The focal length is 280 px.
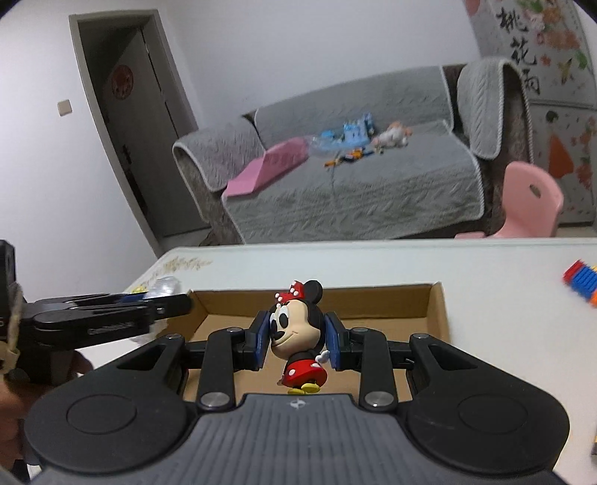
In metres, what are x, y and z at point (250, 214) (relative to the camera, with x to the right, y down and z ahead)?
(-0.218, -0.196, 1.291)

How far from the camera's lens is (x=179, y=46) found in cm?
155.1

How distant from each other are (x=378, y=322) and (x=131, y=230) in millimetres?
1623

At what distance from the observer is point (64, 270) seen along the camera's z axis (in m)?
1.082

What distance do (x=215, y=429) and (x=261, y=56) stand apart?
6.380 feet

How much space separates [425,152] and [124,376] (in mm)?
1140

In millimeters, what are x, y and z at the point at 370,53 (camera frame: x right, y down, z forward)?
(410, -1134, 1224)

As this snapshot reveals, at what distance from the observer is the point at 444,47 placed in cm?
102.4

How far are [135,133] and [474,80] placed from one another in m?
2.471

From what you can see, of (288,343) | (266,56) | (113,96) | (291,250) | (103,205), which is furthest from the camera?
(113,96)

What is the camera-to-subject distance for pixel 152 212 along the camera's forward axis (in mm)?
2471

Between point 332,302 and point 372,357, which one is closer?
point 372,357

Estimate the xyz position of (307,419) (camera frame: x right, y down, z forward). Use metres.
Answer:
(0.002, 0.034, 0.051)

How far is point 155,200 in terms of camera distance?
2.358 metres

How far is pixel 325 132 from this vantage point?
4.723 ft

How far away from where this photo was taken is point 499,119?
629mm

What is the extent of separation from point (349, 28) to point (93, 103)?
1551 millimetres

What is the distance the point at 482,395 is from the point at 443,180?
96.7 centimetres

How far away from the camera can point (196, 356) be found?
0.298 ft

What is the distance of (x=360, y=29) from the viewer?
115.1 centimetres

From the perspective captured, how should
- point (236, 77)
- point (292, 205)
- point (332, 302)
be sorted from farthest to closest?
1. point (236, 77)
2. point (292, 205)
3. point (332, 302)

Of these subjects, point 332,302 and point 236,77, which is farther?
point 236,77

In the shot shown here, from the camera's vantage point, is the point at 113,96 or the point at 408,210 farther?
the point at 113,96
